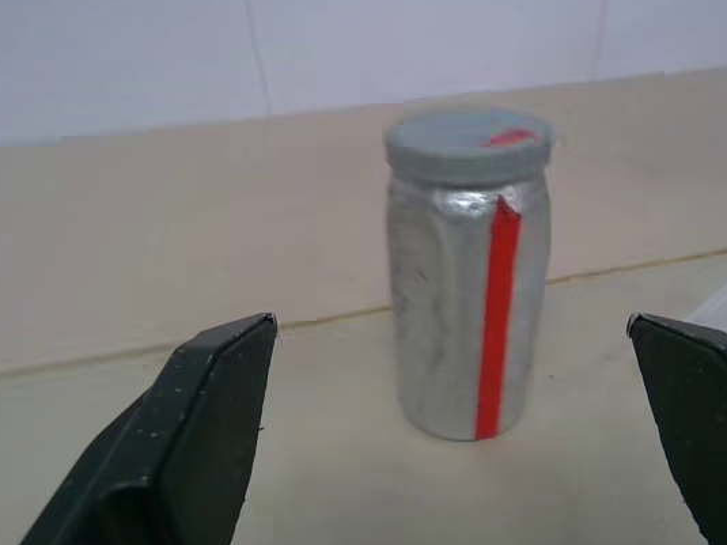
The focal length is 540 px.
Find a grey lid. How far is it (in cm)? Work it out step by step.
Pixel: (465, 146)
Opposite edges: (386, 147), (551, 147)
Size in the image = 551 - 386 = 165 px
Actual size ≈ 4.8 cm
Distance from the camera = focal length × actual size / size in the image = 540 × 4.8 / 165 = 15.7 cm
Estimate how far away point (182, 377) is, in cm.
7.0
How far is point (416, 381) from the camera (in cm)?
19.9
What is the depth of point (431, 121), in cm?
17.2
